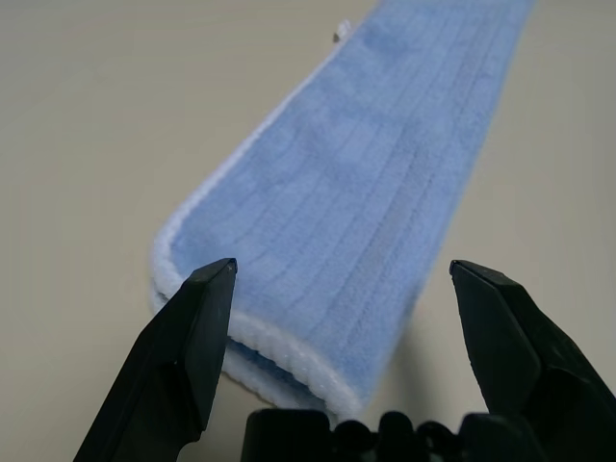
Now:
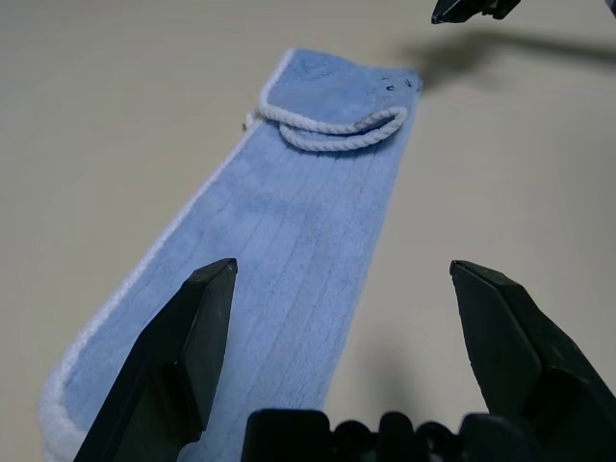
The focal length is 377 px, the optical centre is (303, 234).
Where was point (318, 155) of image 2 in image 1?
[417, 70]
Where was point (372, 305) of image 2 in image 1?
[462, 222]
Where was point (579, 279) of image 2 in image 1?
out of view
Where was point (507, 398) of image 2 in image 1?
on the gripper
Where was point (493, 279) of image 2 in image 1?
on the gripper
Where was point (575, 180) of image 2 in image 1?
out of view
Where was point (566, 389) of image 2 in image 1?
on the gripper
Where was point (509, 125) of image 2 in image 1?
out of view
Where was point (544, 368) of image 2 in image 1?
on the gripper
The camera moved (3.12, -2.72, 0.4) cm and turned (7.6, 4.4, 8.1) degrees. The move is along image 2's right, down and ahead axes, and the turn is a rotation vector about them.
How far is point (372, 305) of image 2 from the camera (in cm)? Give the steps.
Match in image 1: (462, 222)
Lens distortion: small
Without the rotation = (462, 222) rotated by (-7.6, -4.4, -8.1) degrees = (429, 252)
Parallax in x = 429 − 372 = 57 px
Pixels from centre = 429 − 303 = 126 px
Depth = (focal length × move right − pixels from centre × move ahead) / parallax = (377 × 3.12 − 126 × 0.4) / 57 = (1176.24 − 50.4) / 57 = 1125.84 / 57 = 19.8 cm
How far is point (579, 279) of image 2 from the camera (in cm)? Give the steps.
Match in image 1: out of view, so can't triangulate
Estimated depth ≈ 19.4 cm
